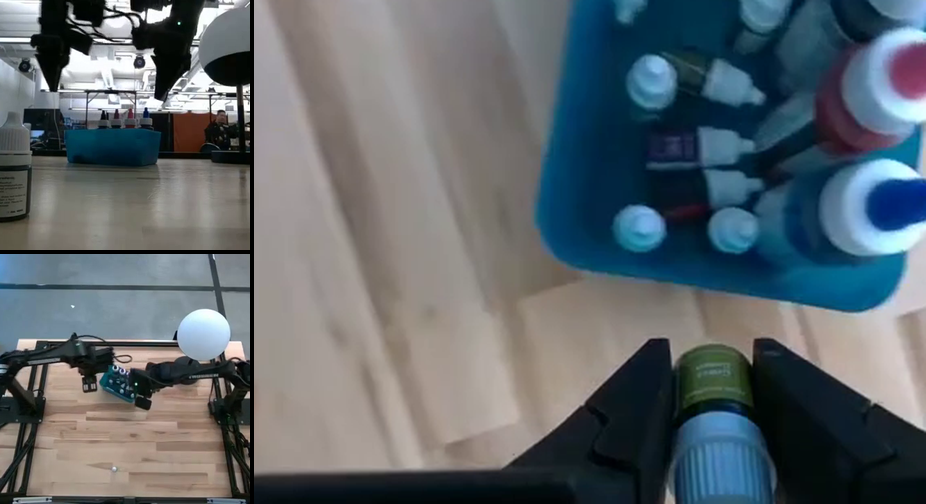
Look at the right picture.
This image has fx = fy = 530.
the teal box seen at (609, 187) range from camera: 0.232 meters
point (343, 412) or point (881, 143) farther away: point (343, 412)
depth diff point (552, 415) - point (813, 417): 0.166 meters
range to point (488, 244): 0.235 meters
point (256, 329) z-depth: 0.234 meters
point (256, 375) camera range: 0.234 meters
